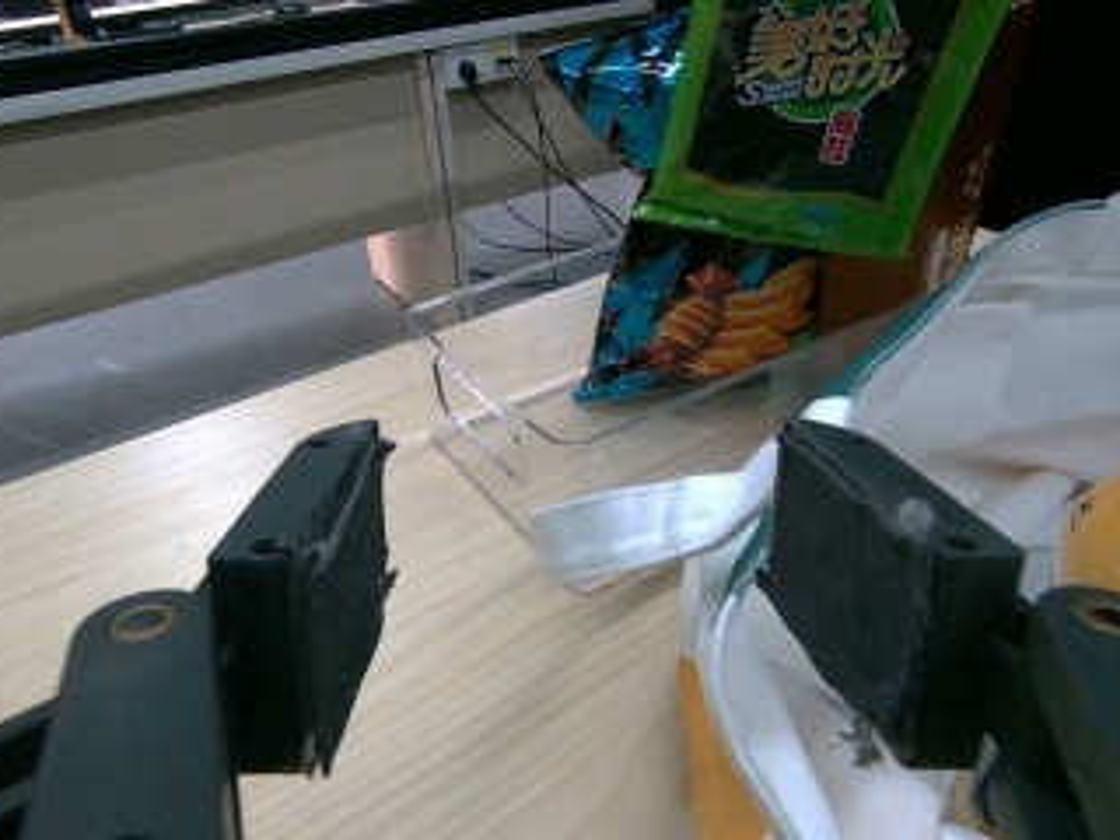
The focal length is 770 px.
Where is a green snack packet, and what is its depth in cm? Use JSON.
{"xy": [824, 89], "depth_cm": 30.0}
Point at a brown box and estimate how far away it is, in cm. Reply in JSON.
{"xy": [869, 288], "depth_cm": 37.0}
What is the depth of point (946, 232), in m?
0.347
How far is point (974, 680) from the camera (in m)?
0.072
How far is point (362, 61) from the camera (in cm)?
145.6
